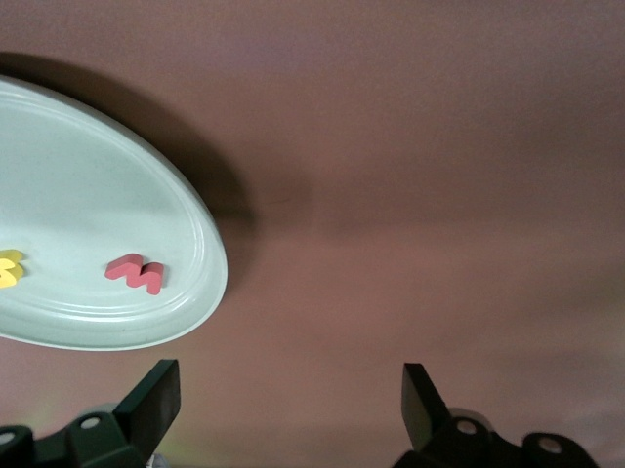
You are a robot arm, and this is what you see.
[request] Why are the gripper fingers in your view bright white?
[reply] The gripper fingers aren't white; they are black.
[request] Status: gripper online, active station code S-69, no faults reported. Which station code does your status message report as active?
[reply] The active station code is S-69.
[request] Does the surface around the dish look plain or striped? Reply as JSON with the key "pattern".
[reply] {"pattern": "plain"}
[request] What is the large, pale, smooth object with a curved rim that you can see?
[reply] It is a plate, partly cut off by the left side of the view.
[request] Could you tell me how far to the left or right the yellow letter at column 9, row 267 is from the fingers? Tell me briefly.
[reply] 17.6 cm left, more or less.
